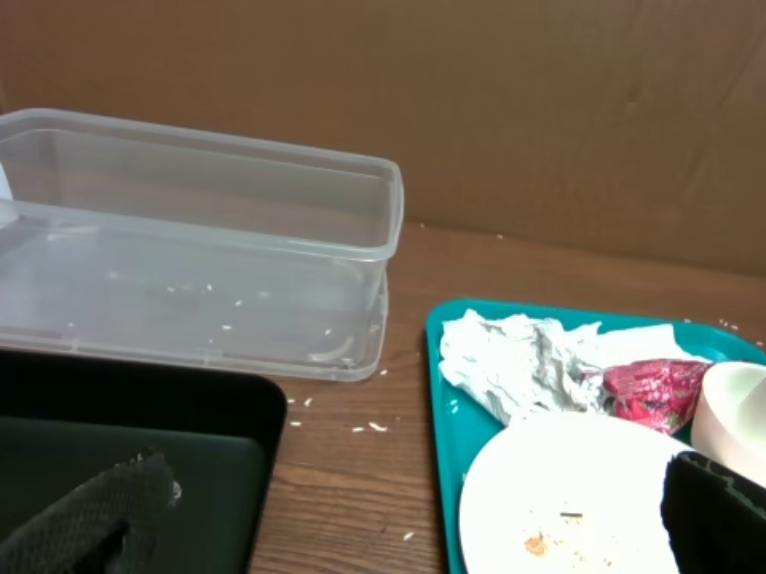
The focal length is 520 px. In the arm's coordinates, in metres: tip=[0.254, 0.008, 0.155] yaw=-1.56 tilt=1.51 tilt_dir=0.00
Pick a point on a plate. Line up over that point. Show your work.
Plate: pixel (576, 495)
Where the gripper would land: below the image
Error right in the image ≈ 0.117 m
Error up in the image ≈ 0.127 m
Image right, in the arm's axes = (cos(yaw), sin(yaw)) = (cos(-1.56), sin(-1.56)) = (0.011, -1.000)
Image up, in the arm's axes = (-sin(yaw), cos(yaw)) = (1.000, 0.011)
Move = error right · image right + error up · image up = 0.117 · (0.011, -1.000) + 0.127 · (1.000, 0.011) = (0.128, -0.116) m
Goal = tip + move = (0.254, 0.008) + (0.128, -0.116) = (0.382, -0.108) m
Distance to move = √(0.128² + (-0.116)²) = 0.173 m
Lined up before moving (within 0.02 m)? 0.173 ≥ 0.02, so no
